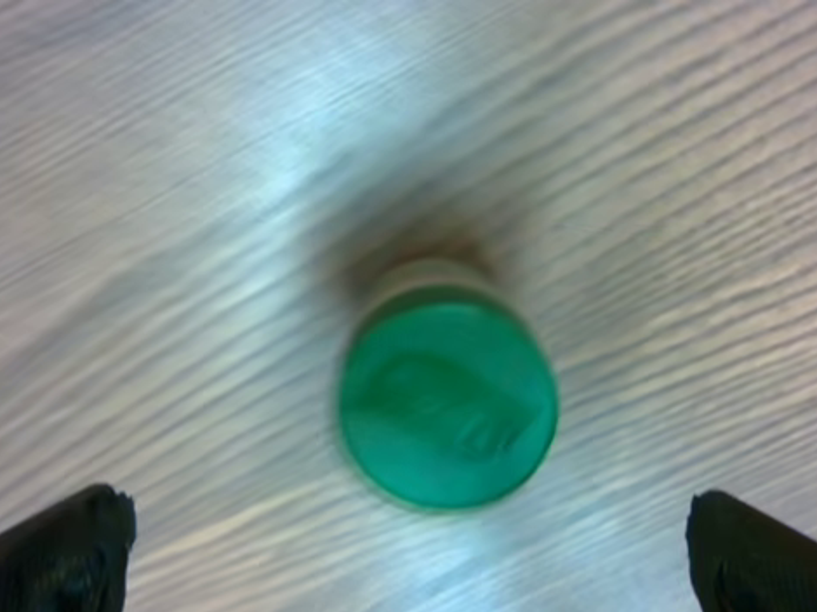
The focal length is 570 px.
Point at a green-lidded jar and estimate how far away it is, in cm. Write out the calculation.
Position in the image: (447, 399)
Opposite edges: (347, 349), (552, 431)
Size in the image = sqrt((552 - 347)^2 + (431 - 349)^2) = 221 px
Actual size ≈ 6.4 cm
Distance = focal length * actual size / size in the image = 570 * 6.4 / 221 = 16.5 cm
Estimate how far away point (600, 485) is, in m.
0.262
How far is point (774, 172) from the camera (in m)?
0.230
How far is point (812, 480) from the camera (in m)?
0.264
